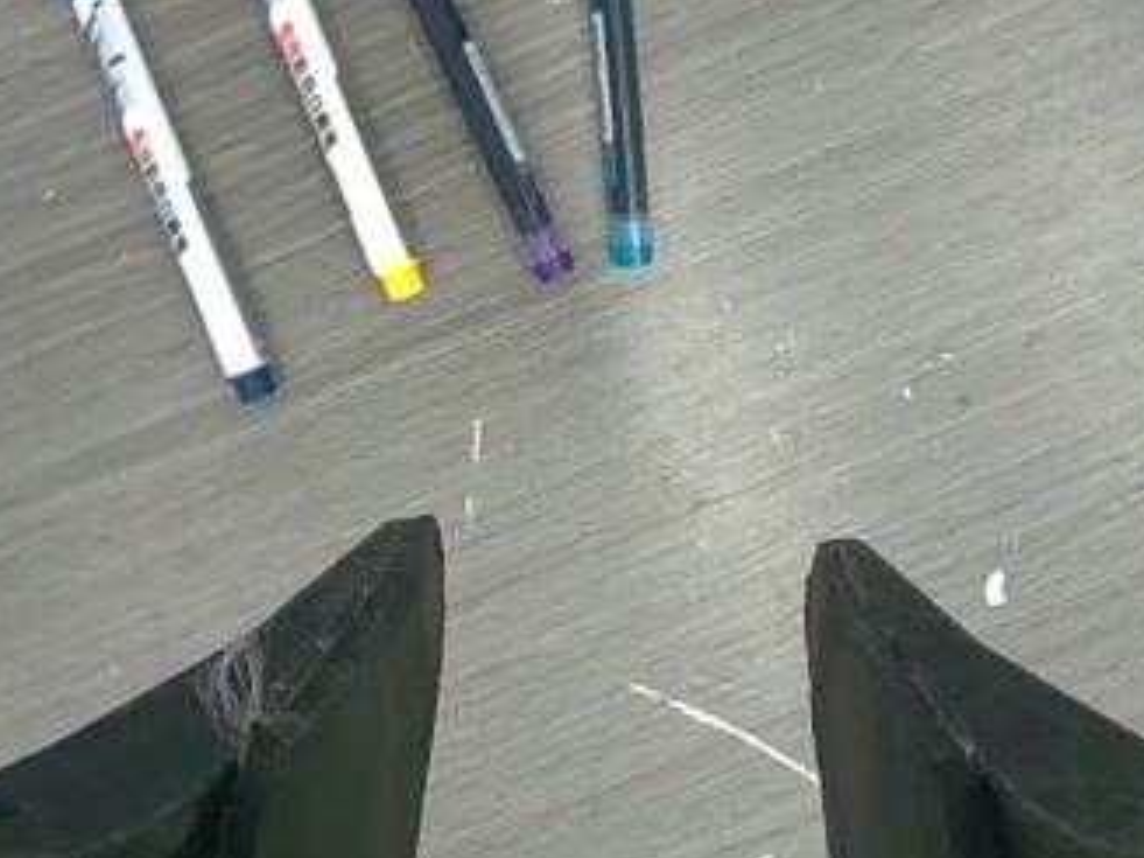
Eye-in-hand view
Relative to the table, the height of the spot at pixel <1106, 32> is 0.0 inches.
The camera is 13.1 inches above the table.
